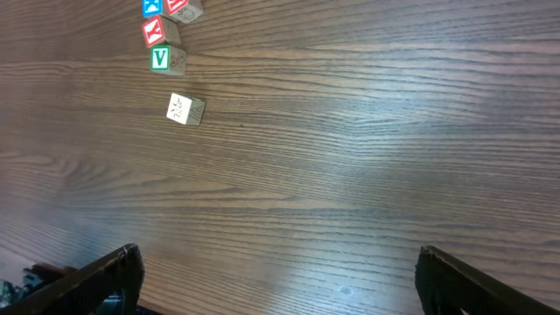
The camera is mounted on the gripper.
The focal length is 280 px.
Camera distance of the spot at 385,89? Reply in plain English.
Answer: From where the picture was taken, the spot at 385,89 is about 27.7 cm away.
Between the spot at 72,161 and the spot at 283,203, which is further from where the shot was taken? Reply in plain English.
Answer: Ranking the spot at 283,203 and the spot at 72,161 by depth, the farther comes out as the spot at 72,161.
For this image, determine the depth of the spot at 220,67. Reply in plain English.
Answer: The spot at 220,67 lies at roughly 34.5 cm from the camera.
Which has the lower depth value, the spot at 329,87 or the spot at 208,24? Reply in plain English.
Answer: When the spot at 329,87 and the spot at 208,24 are compared by distance to the camera, the closer is the spot at 329,87.
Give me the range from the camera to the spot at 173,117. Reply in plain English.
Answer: From the lens, the spot at 173,117 is about 34.0 cm away.
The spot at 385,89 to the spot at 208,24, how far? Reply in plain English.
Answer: The Euclidean distance from the spot at 385,89 to the spot at 208,24 measures 22.4 cm.
